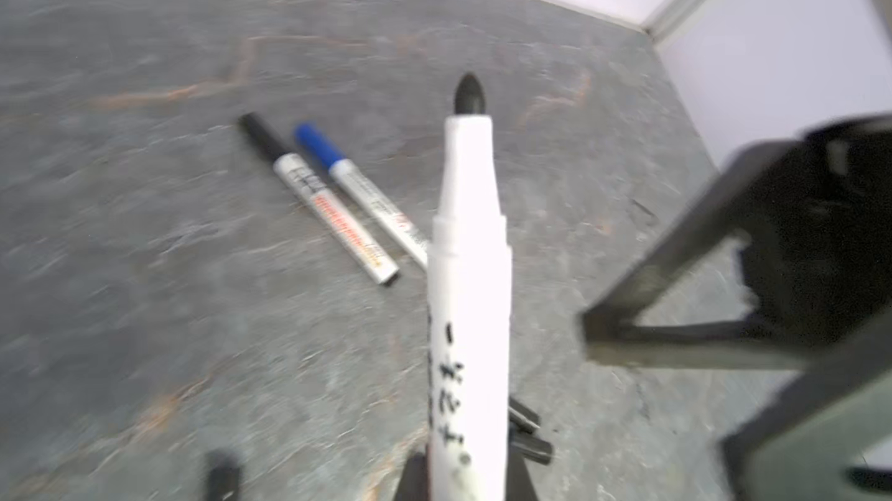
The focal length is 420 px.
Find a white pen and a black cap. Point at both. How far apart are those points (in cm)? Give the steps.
White pen: pixel (469, 276), depth ≈ 6.3 cm
Black cap: pixel (262, 136), depth ≈ 26.9 cm
Offset in the image plane ≈ 14.3 cm
Depth offset = 26.9 − 6.3 = 20.6 cm
Distance = √(offset in the image plane² + depth offset²) = √(14.3² + 20.6²) = 25.1 cm
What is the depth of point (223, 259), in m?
0.24
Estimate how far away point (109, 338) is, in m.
0.20
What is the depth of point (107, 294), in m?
0.21
